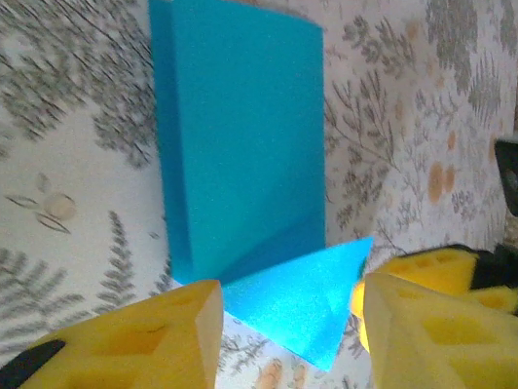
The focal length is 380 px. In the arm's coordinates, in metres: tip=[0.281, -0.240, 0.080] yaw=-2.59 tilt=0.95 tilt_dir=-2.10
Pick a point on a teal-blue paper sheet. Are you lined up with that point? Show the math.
Teal-blue paper sheet: at (239, 66)
Where the gripper would land if lowered vertically: (151, 247)
Offset right in the image: about 0.034 m
Offset up in the image: about 0.066 m
Image right, in the arm's axes = (cos(yaw), sin(yaw)) = (cos(-2.59), sin(-2.59)) = (-0.852, -0.524)
Image up, in the arm's axes = (-sin(yaw), cos(yaw)) = (0.524, -0.852)
Move = offset right * image right + offset up * image up = 0.034 * (-0.852, -0.524) + 0.066 * (0.524, -0.852) = (0.006, -0.074) m
Target = tip + move = (0.281, -0.240) + (0.006, -0.074) = (0.287, -0.314) m
Distance to move = sqrt(0.006^2 + (-0.074)^2) = 0.074 m
Lined up (within 0.02 m)? 0.074 >= 0.02, so no
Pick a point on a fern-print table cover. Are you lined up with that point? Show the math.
Fern-print table cover: at (418, 11)
Where the gripper would land if lowered vertically: (151, 247)
Offset right in the image: about 0.230 m
Offset up in the image: about 0.135 m
Image right, in the arm's axes = (cos(yaw), sin(yaw)) = (cos(-2.59), sin(-2.59)) = (-0.852, -0.524)
Image up, in the arm's axes = (-sin(yaw), cos(yaw)) = (0.524, -0.852)
Move = offset right * image right + offset up * image up = 0.230 * (-0.852, -0.524) + 0.135 * (0.524, -0.852) = (-0.125, -0.236) m
Target = tip + move = (0.281, -0.240) + (-0.125, -0.236) = (0.156, -0.476) m
Distance to move = sqrt((-0.125)^2 + (-0.236)^2) = 0.267 m
Lined up (within 0.02 m)? 0.267 >= 0.02, so no
